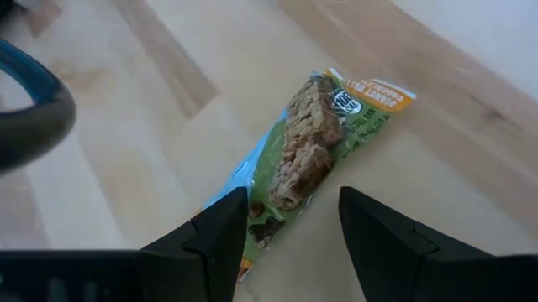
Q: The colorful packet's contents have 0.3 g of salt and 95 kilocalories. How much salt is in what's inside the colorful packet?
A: It contains 0.3 g of salt.
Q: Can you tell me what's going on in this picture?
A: A black two-fingered gripper is poised near a colorful wrapped granola bar on a pale wooden surface, with a dark curved object at the left edge.
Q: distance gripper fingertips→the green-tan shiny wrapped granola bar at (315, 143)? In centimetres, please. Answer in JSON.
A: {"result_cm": 2.7}
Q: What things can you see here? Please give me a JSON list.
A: ["wrapped granola bar", "black gripper fingers", "wooden surface", "dark curved object with a teal inner edge"]
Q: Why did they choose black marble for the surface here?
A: It's pale wood, not black marble.
